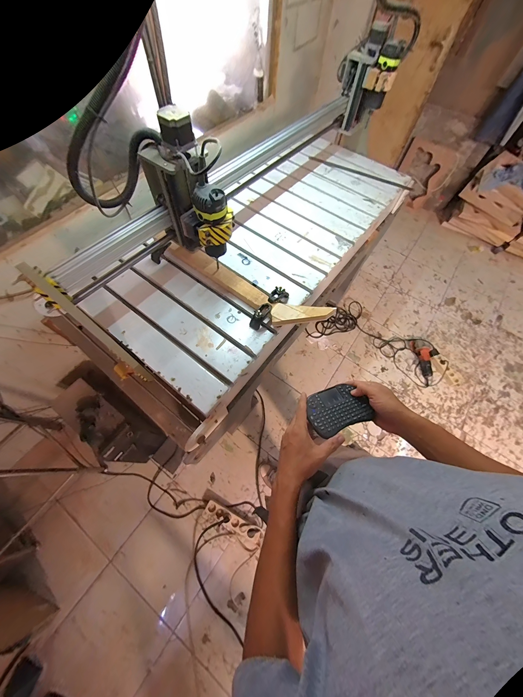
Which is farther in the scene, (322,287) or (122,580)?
(122,580)

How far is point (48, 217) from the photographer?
826mm

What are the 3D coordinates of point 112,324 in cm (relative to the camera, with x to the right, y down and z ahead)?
(-43.5, -6.9, 67.5)

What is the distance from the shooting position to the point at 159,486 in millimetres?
1176

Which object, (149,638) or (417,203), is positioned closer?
(149,638)

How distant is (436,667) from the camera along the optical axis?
0.132m

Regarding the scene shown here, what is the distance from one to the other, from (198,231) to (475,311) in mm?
2117

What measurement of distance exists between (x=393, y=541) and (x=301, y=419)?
23.4 centimetres

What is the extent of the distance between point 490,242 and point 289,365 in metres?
2.115

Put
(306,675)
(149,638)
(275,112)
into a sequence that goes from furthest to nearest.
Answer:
(275,112), (149,638), (306,675)

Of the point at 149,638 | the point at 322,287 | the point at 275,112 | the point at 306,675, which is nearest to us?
the point at 306,675

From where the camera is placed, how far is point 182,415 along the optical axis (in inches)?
29.41

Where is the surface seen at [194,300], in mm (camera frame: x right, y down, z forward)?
(-211, -151, 729)

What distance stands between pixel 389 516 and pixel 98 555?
55.49 inches

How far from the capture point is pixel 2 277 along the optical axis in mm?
743

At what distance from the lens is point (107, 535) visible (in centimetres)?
107.8

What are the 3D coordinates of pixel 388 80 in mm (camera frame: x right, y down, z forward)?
(469, -990, 852)

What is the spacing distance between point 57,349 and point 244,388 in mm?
905

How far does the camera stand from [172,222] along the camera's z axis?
0.618 m

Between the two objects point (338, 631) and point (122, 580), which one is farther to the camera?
point (122, 580)

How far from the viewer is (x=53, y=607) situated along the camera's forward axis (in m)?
0.975

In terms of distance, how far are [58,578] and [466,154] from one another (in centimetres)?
367.3

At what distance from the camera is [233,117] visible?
1.194m
